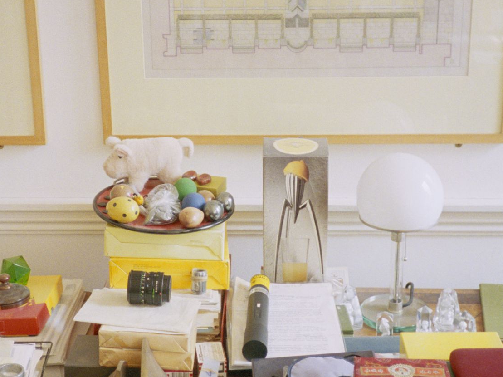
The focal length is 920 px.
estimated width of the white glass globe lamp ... 0.16 metres
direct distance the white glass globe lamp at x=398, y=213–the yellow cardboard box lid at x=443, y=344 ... 0.30 metres
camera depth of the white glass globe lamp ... 1.93 metres
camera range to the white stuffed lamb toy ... 2.02 metres
